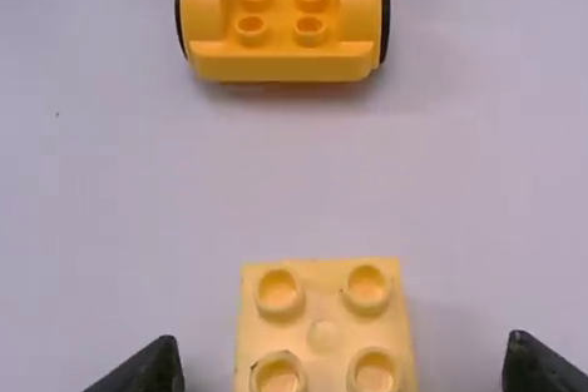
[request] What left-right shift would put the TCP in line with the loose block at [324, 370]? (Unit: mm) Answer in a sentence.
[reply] Laterally, the loose block at [324, 370] lies away from the gripper tips by 4 mm left.
